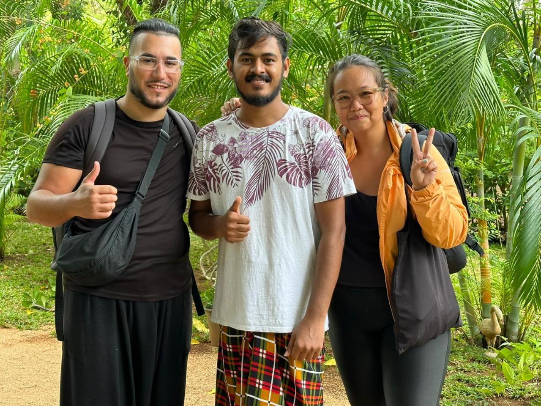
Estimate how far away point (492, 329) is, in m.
4.973
